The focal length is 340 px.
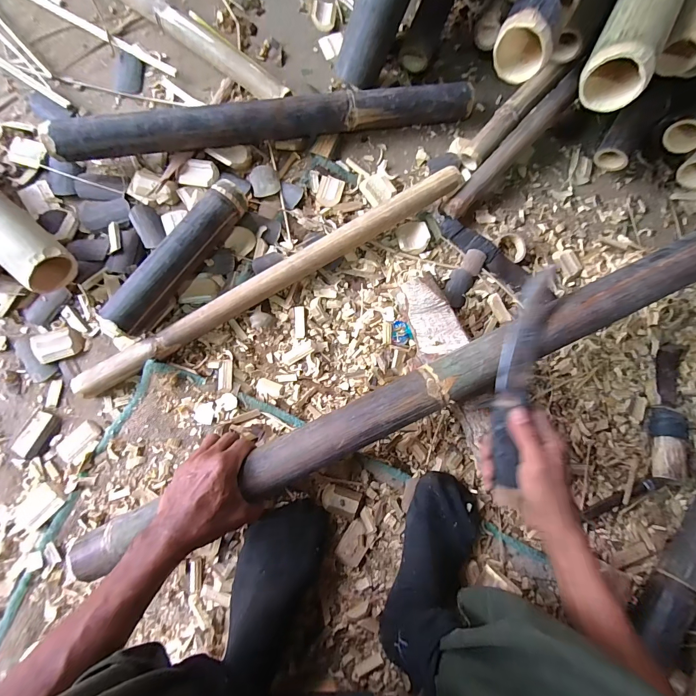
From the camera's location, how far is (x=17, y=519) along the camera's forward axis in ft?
1.53

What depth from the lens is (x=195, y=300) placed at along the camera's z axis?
518 millimetres

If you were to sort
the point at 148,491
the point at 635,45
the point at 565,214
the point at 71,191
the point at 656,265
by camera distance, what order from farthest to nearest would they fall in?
1. the point at 565,214
2. the point at 71,191
3. the point at 148,491
4. the point at 656,265
5. the point at 635,45

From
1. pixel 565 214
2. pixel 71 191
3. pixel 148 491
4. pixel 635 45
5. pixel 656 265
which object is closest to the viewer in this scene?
pixel 635 45

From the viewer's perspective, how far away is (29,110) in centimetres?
53.9

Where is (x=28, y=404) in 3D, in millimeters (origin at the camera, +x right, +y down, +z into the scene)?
(-457, 81, 491)

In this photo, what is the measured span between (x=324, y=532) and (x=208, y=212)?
483 millimetres

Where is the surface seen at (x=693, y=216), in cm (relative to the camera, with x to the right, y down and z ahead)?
(63.4, -24.2, 60.9)

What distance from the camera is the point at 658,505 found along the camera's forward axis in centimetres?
53.8

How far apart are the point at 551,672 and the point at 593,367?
1.466 ft

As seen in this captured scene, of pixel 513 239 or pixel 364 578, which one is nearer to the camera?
pixel 364 578

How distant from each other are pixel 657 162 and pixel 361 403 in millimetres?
716

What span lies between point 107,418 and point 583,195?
2.870 feet

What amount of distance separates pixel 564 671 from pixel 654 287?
0.43 m

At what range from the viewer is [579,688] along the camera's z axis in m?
0.24

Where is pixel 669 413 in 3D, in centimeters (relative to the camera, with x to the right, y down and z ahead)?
(49.5, 10.1, 51.3)

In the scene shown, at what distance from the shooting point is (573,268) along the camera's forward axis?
57.7 centimetres

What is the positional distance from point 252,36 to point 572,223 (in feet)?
2.16

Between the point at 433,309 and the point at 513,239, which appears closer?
the point at 433,309

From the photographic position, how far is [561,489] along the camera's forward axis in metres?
0.35

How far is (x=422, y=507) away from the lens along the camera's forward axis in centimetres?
47.6

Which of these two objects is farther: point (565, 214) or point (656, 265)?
point (565, 214)

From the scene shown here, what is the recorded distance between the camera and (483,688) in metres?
0.27
